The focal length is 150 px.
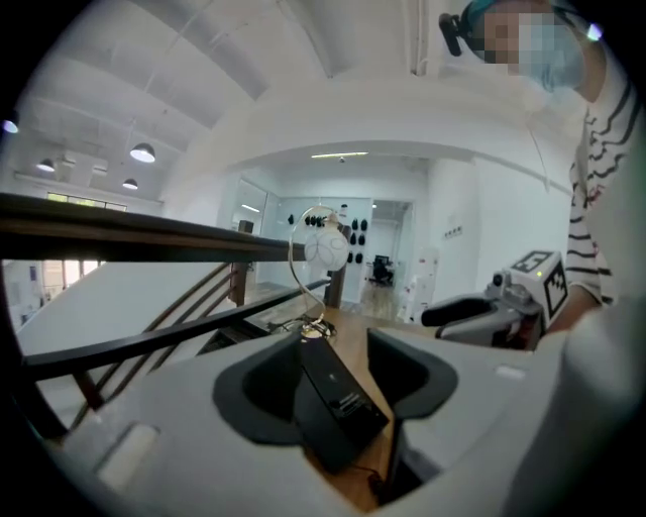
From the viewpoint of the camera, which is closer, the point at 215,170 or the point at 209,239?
the point at 209,239

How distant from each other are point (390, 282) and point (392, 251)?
3.555 ft

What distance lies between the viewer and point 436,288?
78.75 inches

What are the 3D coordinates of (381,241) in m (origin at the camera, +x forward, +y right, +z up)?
(5.015, 1.788, 0.504)

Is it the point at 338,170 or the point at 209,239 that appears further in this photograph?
the point at 338,170

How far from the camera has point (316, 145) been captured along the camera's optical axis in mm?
1526

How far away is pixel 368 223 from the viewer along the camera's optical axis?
332.9cm

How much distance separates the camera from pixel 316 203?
374.8 centimetres

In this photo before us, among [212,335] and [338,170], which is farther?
[338,170]

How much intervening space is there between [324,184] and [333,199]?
482 mm

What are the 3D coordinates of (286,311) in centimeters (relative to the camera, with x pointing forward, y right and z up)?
(237.4, -69.3, -90.3)

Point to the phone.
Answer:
[338,400]

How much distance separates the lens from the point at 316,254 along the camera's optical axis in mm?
412

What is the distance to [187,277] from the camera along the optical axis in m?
1.31

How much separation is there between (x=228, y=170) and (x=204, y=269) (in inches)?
71.91

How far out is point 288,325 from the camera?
437 millimetres

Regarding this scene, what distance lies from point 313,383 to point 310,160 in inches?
173.25

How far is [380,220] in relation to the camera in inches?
193.18
